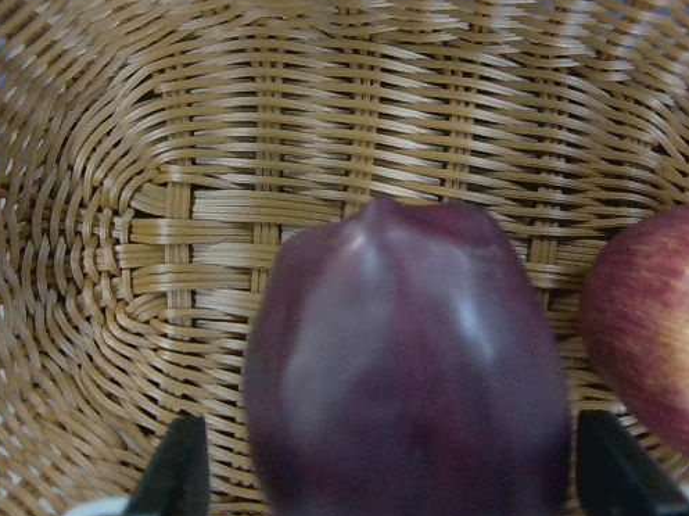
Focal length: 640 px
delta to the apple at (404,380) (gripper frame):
right: 0.002 meters, up: 0.021 meters, back: 0.020 meters
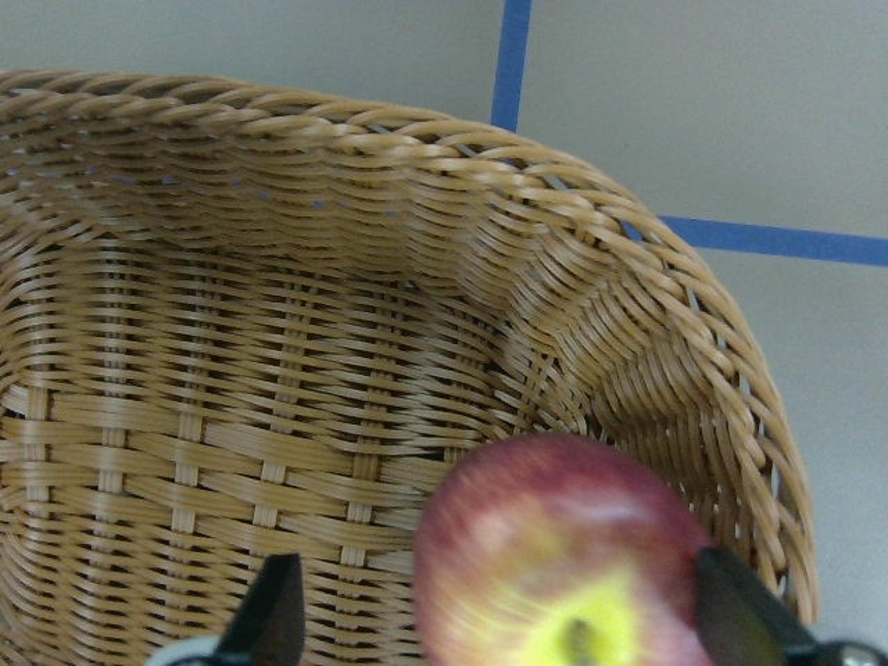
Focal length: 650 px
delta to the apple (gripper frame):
right: 0.016 meters, up: 0.002 meters, forward: 0.004 meters
